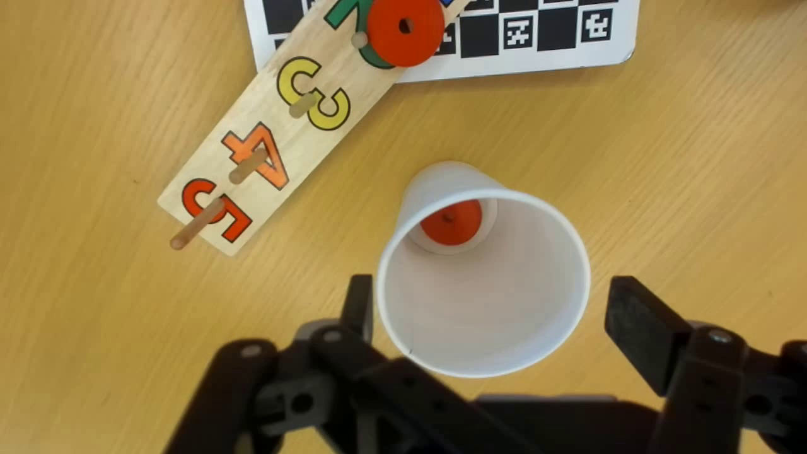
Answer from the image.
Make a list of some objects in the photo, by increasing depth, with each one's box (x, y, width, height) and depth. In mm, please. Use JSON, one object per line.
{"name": "red wooden disc", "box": [367, 0, 78, 67], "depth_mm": 223}
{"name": "wooden number peg board", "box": [158, 0, 246, 255], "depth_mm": 239}
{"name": "black and white checkerboard", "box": [245, 0, 394, 82], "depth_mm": 240}
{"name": "white plastic cup", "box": [376, 161, 215, 217], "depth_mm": 240}

